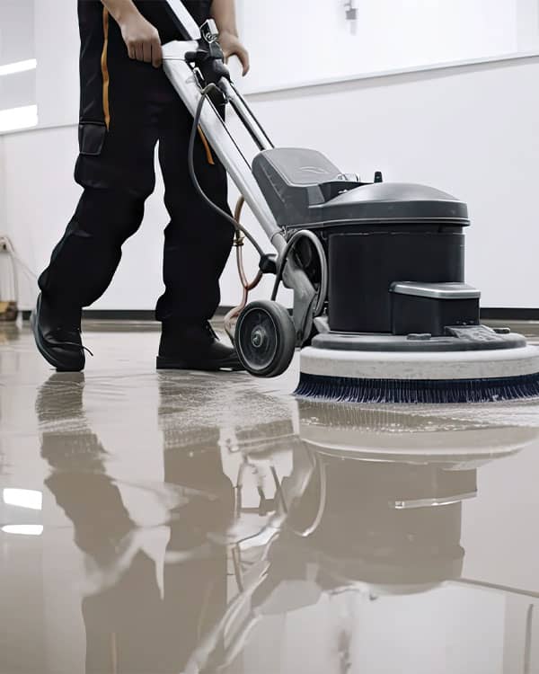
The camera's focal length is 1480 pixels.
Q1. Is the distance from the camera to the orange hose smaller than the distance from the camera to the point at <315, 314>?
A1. Nope

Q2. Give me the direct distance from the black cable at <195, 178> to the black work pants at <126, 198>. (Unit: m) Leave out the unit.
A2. 0.25

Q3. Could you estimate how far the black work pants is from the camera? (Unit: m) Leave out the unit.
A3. 3.34

